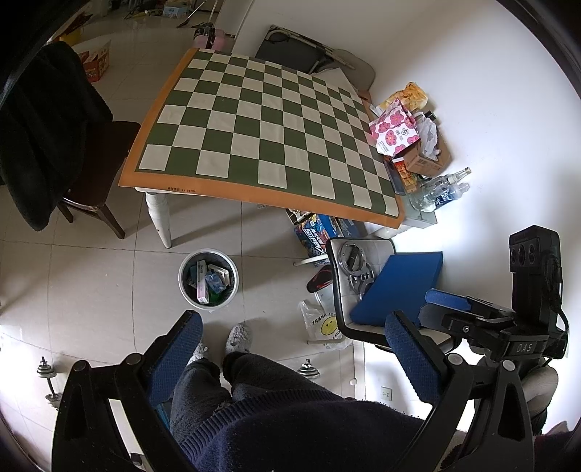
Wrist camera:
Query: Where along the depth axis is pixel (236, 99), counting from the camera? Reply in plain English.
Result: It's about 0.553 meters away.
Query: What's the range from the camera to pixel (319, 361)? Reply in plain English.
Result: It's roughly 1.193 meters from the lens.
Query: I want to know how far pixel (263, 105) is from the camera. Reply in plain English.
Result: 0.590 meters.
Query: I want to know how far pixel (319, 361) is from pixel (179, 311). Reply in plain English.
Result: Approximately 0.832 meters.
